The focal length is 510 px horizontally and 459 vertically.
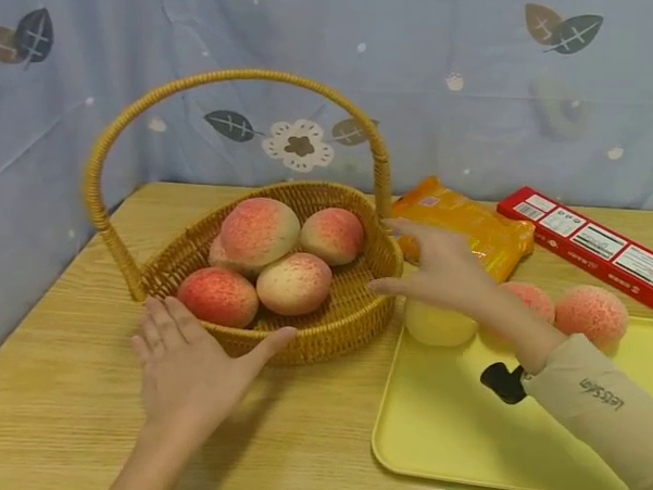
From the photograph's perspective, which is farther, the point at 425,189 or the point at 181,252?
the point at 425,189

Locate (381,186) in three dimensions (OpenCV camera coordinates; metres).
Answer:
(0.056, -0.066, 0.520)

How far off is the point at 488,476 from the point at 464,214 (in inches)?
13.42

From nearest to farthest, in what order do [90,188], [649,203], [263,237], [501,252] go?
1. [90,188]
2. [263,237]
3. [501,252]
4. [649,203]

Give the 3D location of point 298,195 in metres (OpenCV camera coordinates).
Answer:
(-0.031, -0.067, 0.652)

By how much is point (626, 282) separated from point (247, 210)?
430 millimetres

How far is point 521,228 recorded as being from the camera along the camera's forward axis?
0.591 meters

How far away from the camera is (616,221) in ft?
2.207

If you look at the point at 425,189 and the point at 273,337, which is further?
the point at 425,189

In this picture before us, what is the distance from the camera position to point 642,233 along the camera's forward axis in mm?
642

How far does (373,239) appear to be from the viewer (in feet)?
2.001

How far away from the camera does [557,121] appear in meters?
0.605

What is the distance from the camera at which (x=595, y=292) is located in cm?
46.6

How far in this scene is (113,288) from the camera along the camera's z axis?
0.676m

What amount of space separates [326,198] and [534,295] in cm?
29.2

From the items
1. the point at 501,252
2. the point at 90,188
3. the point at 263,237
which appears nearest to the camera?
the point at 90,188

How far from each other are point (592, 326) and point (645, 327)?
0.108 meters

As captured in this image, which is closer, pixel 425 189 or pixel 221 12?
pixel 221 12

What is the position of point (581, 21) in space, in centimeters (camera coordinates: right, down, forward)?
(27.8, -27.8, 51.4)

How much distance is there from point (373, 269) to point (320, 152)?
21.1 cm

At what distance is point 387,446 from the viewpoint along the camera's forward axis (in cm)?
45.3

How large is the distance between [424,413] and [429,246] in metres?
0.186

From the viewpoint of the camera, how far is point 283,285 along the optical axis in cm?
53.4
